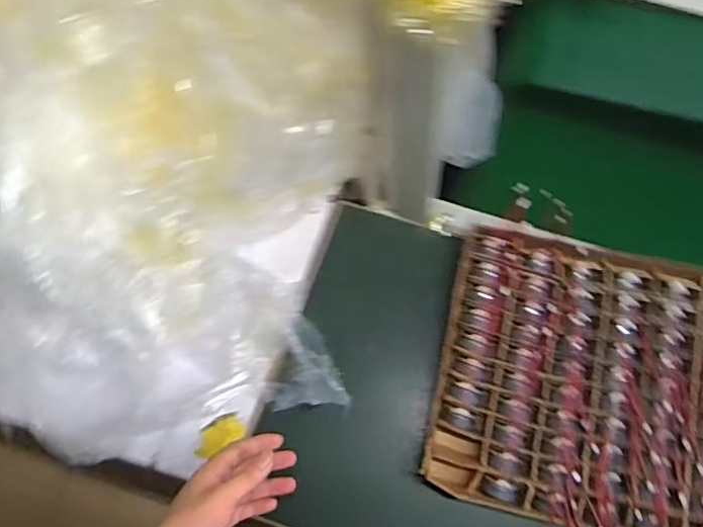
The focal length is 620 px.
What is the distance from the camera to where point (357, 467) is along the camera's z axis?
0.918 metres

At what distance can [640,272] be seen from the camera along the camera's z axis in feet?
2.310

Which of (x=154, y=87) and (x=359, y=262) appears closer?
(x=154, y=87)

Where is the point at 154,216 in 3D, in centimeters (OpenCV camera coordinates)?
(-20.7, -4.9, 67.5)

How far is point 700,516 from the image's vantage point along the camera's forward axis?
2.053 feet

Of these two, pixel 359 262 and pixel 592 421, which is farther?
pixel 359 262

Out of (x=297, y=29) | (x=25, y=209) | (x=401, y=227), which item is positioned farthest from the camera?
(x=401, y=227)

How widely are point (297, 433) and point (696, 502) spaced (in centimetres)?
54.1

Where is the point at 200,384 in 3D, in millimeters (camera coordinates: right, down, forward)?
(-176, 145, 748)

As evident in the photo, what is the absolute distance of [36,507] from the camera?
1583mm

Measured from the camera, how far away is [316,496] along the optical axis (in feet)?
3.036

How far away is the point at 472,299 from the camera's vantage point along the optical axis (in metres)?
0.722

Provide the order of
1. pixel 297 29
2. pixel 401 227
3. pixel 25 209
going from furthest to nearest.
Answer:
pixel 401 227 > pixel 297 29 > pixel 25 209

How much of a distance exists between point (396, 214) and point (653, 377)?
36.9 centimetres

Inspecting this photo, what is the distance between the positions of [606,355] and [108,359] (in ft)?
1.880

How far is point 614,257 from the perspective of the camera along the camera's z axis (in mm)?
711

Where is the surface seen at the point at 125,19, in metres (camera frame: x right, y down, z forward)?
(-0.227, -0.247, 0.651)

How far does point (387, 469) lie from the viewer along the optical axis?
90.6cm

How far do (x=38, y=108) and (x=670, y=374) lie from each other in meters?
0.728

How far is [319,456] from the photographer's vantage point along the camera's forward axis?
929 millimetres

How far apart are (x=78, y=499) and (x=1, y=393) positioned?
0.992 metres

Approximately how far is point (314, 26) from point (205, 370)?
42.1 centimetres

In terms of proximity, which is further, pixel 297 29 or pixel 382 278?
pixel 382 278
